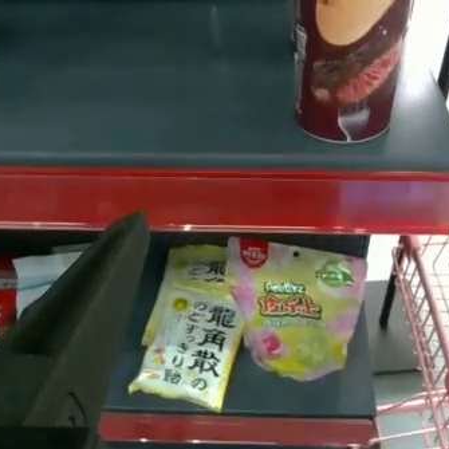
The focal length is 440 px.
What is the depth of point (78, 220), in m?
0.28
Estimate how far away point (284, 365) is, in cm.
59.3
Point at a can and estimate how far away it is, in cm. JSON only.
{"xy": [350, 31], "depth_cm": 22.9}
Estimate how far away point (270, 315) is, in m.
0.55
